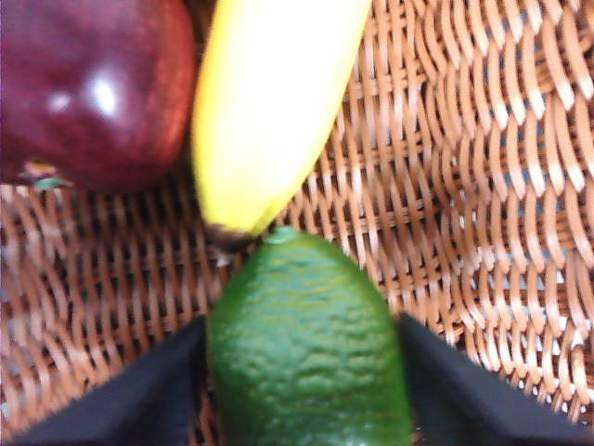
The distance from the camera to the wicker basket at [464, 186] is 14.0 cm.
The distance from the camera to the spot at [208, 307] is 14.9 cm.
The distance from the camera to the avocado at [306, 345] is 8.9 cm.
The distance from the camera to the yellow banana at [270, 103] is 10.3 cm.
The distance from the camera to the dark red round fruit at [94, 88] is 9.1 cm.
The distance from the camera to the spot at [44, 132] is 9.3 cm.
